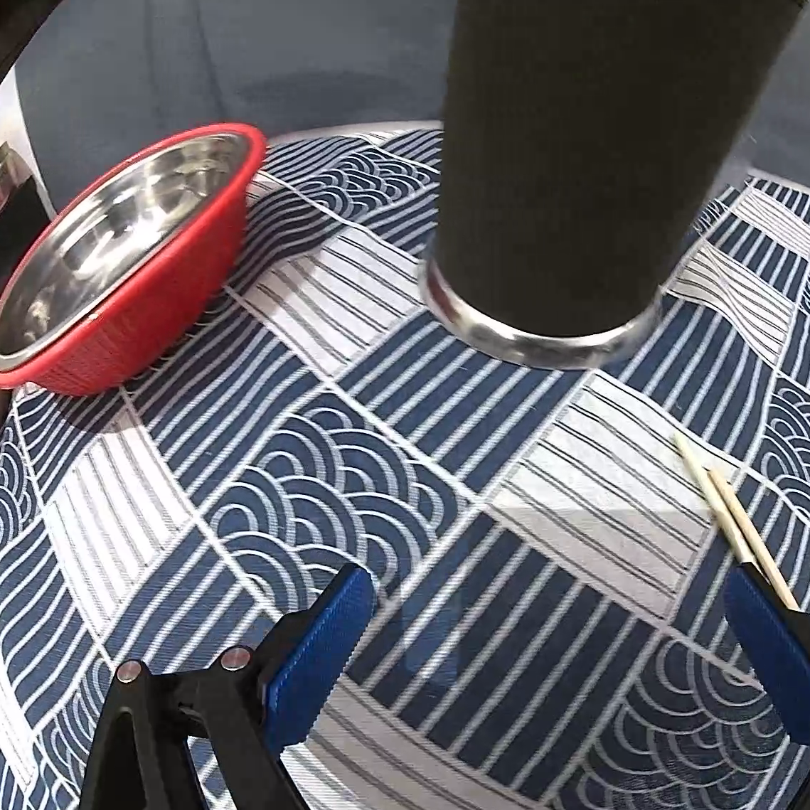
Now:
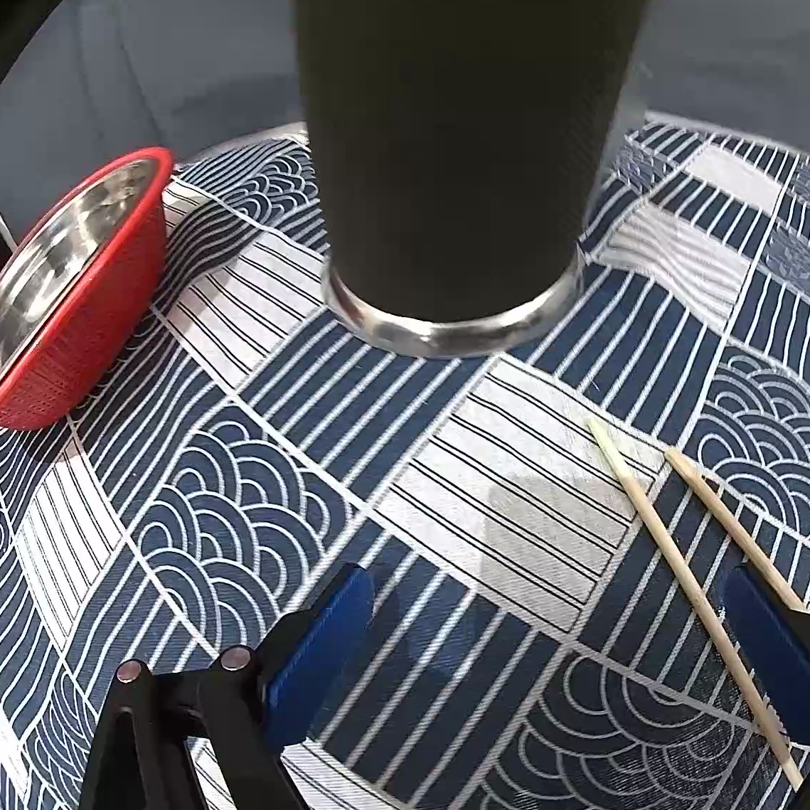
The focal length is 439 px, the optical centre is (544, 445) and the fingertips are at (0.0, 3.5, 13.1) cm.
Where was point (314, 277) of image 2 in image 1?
[409, 278]
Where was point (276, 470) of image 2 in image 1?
[382, 460]
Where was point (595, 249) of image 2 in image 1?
[667, 282]
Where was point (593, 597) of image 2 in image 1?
[682, 587]
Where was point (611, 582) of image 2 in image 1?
[696, 576]
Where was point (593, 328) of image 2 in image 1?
[672, 354]
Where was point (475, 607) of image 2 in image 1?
[583, 595]
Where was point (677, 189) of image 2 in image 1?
[729, 230]
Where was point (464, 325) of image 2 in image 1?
[565, 340]
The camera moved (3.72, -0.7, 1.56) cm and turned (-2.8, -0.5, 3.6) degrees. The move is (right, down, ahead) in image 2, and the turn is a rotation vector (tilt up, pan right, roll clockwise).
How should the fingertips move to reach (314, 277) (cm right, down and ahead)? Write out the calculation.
In image 1: (409, 278)
Lens distortion: too large to triangulate
Estimated depth ≈ 16.6 cm
Right of the camera ≈ -10.3 cm
Down from the camera ≈ -7.5 cm
Offset = (right, down, depth) - fingertips = (-10.3, -7.5, 16.6) - (0.0, 3.5, 13.1) = (-10.3, -11.0, 3.5) cm
Between the fingers? no
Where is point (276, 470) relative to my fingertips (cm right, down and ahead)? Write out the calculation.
In image 1: (382, 460)
Lens distortion: too large to triangulate
Estimated depth ≈ 12.9 cm
Right of the camera ≈ -9.1 cm
Down from the camera ≈ 0.8 cm
Offset = (right, down, depth) - fingertips = (-9.1, 0.8, 12.9) - (0.0, 3.5, 13.1) = (-9.1, -2.7, -0.2) cm
Between the fingers? no
